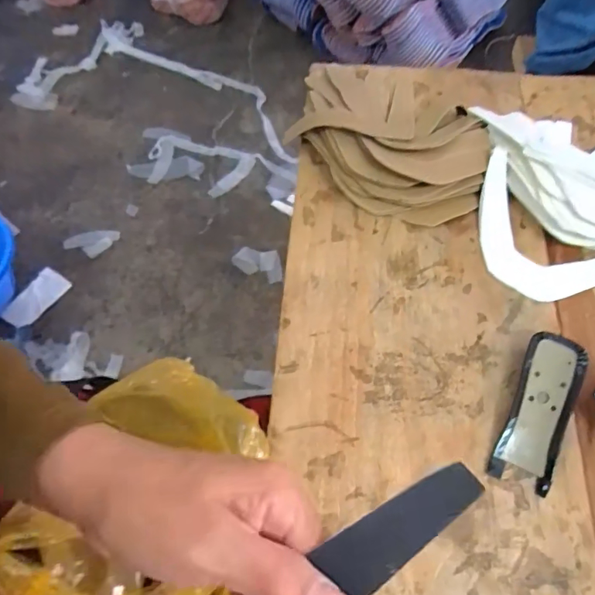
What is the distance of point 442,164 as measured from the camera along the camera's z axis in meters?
0.431

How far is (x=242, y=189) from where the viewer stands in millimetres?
1373

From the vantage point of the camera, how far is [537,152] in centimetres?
42.8

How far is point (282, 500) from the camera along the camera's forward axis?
0.197 metres

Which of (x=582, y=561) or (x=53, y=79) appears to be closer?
(x=582, y=561)

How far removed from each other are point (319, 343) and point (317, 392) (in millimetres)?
41

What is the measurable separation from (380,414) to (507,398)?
0.101 metres

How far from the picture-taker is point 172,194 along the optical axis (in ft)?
4.593

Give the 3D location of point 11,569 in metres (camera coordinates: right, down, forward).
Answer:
(-0.147, 0.142, 0.269)

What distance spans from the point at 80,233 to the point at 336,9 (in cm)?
100.8

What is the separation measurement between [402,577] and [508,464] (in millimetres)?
109

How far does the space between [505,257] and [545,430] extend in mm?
157

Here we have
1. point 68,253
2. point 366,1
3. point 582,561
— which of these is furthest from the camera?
point 366,1

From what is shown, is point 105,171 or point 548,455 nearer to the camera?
point 548,455

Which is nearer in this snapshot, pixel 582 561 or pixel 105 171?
pixel 582 561

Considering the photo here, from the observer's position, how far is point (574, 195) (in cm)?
41.3

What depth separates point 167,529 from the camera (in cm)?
18.2

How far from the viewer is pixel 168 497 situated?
0.191 m

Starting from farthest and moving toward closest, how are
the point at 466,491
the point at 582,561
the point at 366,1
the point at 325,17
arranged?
the point at 325,17 > the point at 366,1 > the point at 582,561 > the point at 466,491

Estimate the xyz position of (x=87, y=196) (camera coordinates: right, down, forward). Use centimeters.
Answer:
(-56.9, -27.9, 141.2)

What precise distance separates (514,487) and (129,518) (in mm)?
270

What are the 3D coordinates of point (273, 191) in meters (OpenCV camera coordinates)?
(-0.060, -0.294, 1.366)

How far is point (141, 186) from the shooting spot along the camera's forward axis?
1.386 meters
